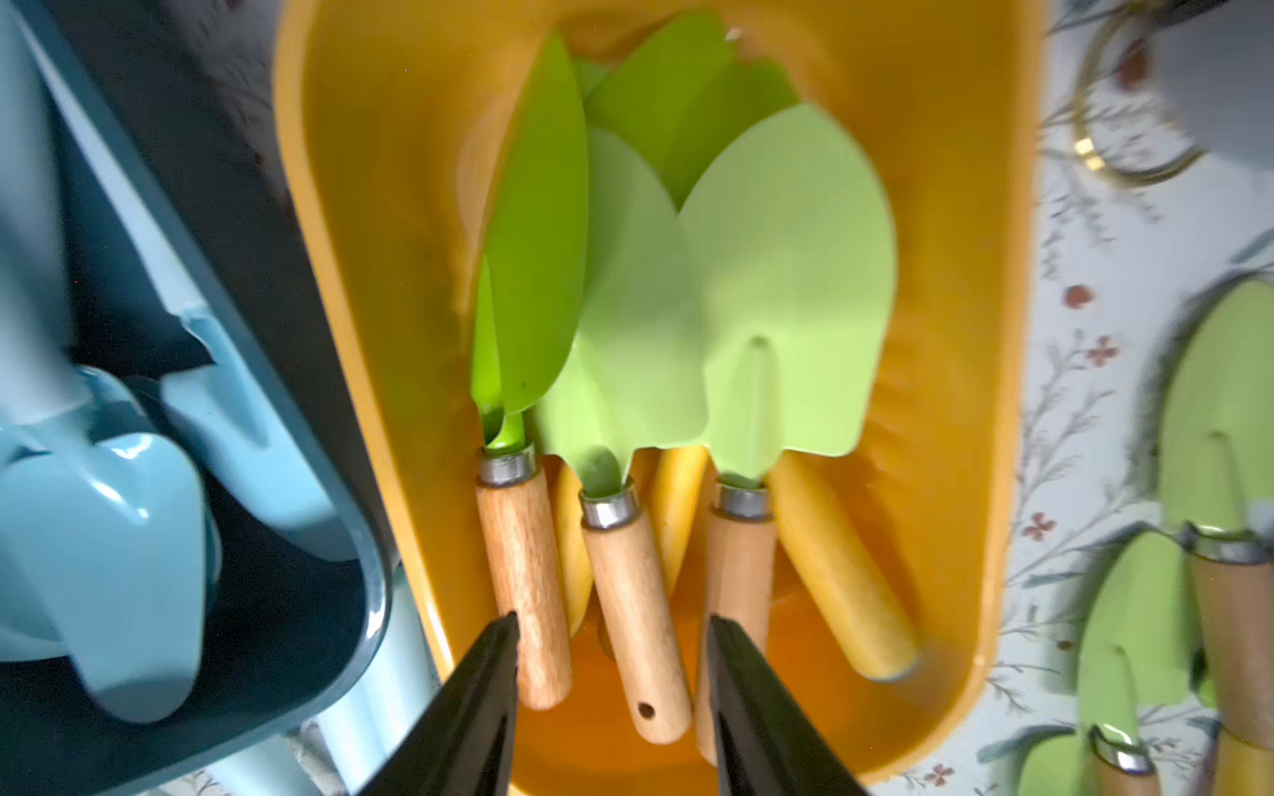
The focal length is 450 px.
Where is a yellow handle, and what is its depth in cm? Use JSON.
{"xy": [856, 601], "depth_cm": 14.8}
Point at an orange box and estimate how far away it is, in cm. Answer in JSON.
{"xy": [918, 495], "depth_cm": 14.6}
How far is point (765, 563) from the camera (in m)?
0.143
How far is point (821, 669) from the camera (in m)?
0.162
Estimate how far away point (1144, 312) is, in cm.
17.8
